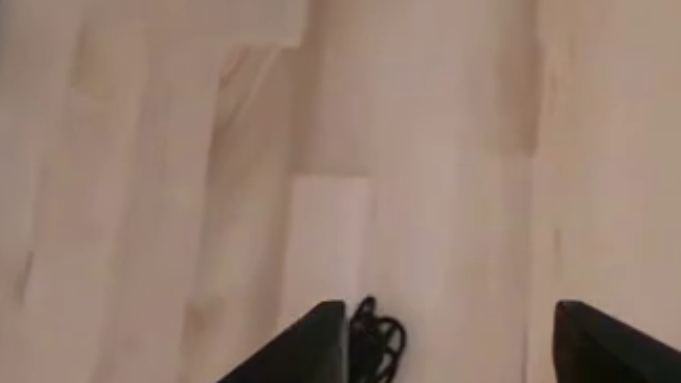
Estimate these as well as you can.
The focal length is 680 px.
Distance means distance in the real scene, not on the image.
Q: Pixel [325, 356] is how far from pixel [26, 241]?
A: around 35.7 cm
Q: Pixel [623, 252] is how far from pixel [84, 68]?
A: around 33.0 cm
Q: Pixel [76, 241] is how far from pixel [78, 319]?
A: around 4.3 cm
